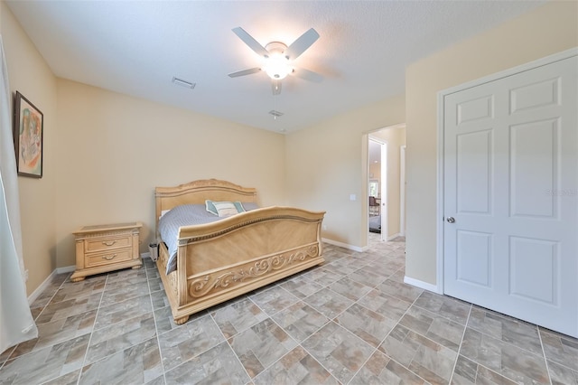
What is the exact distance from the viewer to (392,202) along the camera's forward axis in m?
4.82

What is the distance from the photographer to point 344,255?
3.56 m

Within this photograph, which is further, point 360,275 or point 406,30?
point 360,275

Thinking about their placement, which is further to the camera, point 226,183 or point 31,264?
point 226,183

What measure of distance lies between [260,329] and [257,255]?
0.79 meters

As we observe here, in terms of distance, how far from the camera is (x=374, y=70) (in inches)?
100

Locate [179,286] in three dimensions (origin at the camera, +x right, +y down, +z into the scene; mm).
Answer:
(-979, 842, 1776)

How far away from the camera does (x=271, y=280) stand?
2.41 meters

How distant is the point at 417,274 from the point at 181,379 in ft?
8.28

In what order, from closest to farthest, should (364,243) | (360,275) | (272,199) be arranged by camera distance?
(360,275) → (364,243) → (272,199)

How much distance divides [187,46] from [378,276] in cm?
359

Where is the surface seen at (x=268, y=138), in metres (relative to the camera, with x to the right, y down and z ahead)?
(-0.52, -1.37, 5.09)

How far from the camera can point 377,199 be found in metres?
8.47

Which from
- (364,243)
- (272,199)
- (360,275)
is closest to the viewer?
(360,275)

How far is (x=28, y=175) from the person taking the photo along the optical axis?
6.66 feet

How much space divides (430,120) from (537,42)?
903 mm

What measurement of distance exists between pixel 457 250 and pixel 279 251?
1.99m

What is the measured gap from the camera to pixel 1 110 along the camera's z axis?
1414mm

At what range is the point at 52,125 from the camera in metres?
2.63

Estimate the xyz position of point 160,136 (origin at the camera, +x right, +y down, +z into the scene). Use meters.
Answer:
(-2.27, -0.98, 3.52)

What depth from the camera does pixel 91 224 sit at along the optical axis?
295 cm

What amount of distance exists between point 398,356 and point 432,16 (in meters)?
2.78

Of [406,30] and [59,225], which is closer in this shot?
[406,30]
